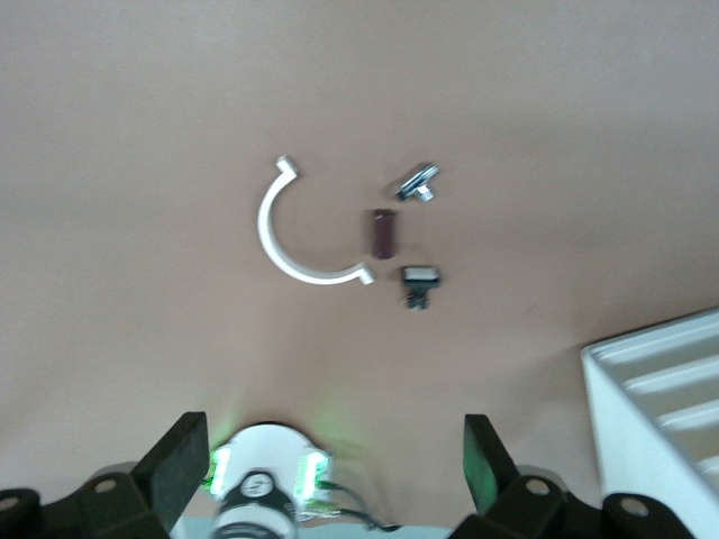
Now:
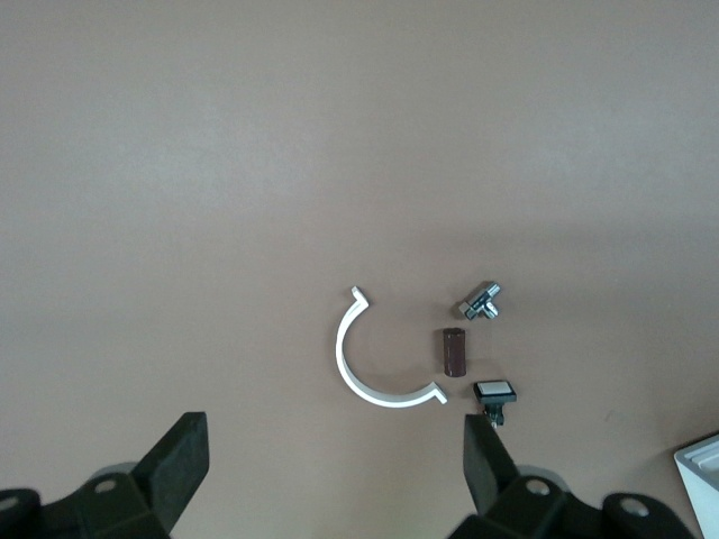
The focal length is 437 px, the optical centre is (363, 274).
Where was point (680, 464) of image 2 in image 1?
[587, 357]
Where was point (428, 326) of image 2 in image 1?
[359, 204]
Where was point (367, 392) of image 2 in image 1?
[293, 267]
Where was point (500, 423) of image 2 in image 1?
[424, 307]
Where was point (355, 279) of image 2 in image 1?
[286, 148]
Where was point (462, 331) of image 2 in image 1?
[394, 213]
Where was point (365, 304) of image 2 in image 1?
[293, 176]
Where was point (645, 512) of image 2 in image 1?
on the gripper
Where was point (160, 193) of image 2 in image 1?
[53, 19]
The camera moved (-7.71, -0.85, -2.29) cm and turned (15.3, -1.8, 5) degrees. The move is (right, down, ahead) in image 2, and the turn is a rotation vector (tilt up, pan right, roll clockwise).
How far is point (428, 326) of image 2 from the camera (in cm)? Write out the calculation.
Match in image 1: (359, 204)
Lens distortion: small
Corrected for the turn = (359, 204) rotated by (-15.3, 1.8, -5) degrees = (372, 321)
Parallax in x = 372 - 428 = -56 px
Pixels from centre = 372 - 363 = 9 px
Depth = (focal length * move right - pixels from centre * move ahead) / parallax = (437 * (-7.71) - 9 * (-2.29)) / (-56) = (-3369.27 - (-20.61)) / (-56) = -3348.66 / (-56) = 59.8 cm
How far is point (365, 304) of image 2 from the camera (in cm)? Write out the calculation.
Match in image 1: (293, 176)
Lens distortion: small
Corrected for the turn = (293, 176) rotated by (-15.3, 1.8, -5) degrees = (305, 300)
Parallax in x = 305 - 365 = -60 px
Pixels from centre = 305 - 363 = -58 px
Depth = (focal length * move right - pixels from centre * move ahead) / parallax = (437 * (-7.71) - (-58) * (-2.29)) / (-60) = (-3369.27 - 132.82) / (-60) = -3502.09 / (-60) = 58.4 cm
